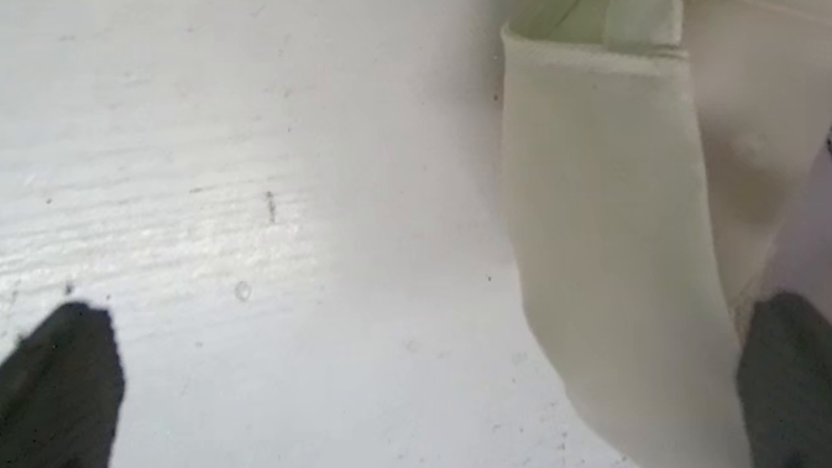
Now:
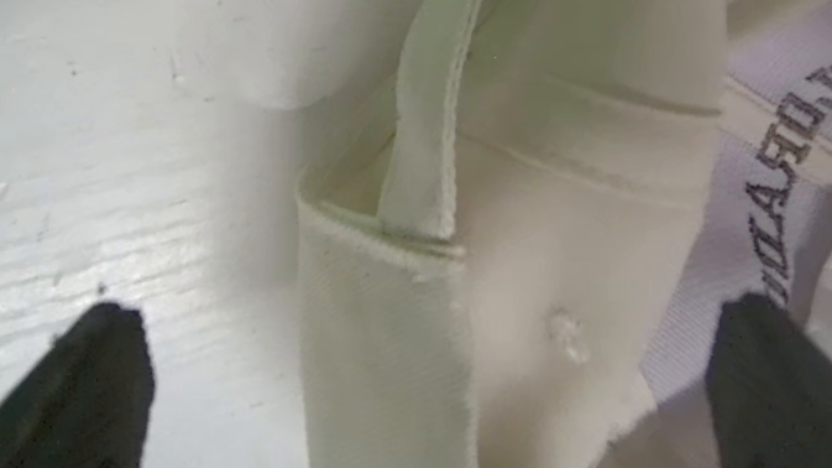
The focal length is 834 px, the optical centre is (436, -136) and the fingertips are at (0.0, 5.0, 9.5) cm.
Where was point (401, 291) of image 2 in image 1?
[632, 91]
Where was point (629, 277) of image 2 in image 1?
[813, 88]
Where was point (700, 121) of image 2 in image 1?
out of view
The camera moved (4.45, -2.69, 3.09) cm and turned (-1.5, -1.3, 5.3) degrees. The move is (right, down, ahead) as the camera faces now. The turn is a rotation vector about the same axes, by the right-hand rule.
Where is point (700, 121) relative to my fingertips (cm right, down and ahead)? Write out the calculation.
In image 1: out of view, so can't triangulate
Estimated depth ≈ 12.9 cm
Right of the camera ≈ 4.1 cm
Down from the camera ≈ 3.7 cm
Offset = (right, down, depth) - fingertips = (4.1, 3.7, 12.9) - (0.0, 5.0, 9.5) = (4.1, -1.3, 3.4) cm
Between the fingers? no
